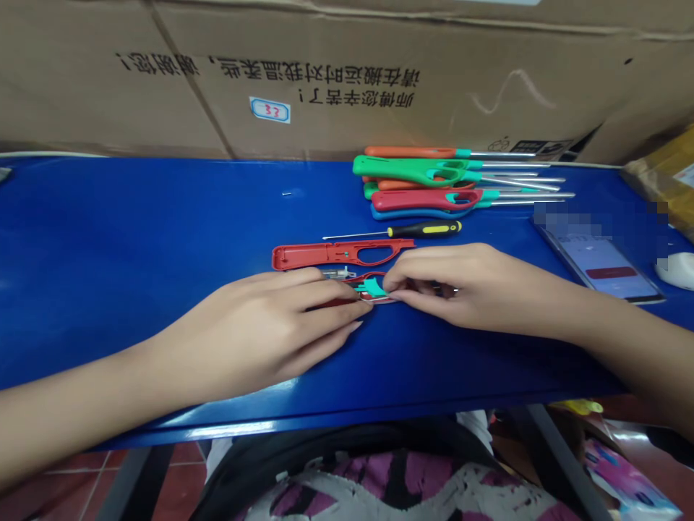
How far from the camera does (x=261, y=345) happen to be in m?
0.124

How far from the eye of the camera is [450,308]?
166 millimetres

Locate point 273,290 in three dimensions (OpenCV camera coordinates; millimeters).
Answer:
(-45, 25, 145)

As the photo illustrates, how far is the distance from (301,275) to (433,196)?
0.660 feet

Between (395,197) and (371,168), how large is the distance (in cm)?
5.1

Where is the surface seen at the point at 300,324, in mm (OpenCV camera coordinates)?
(-26, 48, 131)

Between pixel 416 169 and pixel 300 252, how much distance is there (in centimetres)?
18.4

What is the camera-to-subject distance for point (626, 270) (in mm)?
245

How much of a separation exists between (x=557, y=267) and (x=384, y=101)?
0.321 metres

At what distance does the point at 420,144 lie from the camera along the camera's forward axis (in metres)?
0.324

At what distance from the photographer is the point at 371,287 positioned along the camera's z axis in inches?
8.56

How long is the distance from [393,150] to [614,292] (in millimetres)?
329

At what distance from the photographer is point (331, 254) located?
245 millimetres

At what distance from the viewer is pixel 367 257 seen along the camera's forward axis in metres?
0.249

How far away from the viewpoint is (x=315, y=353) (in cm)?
16.1

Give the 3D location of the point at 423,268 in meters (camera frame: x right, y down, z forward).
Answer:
(0.052, 0.008, 0.156)

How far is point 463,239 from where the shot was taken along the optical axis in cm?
27.3
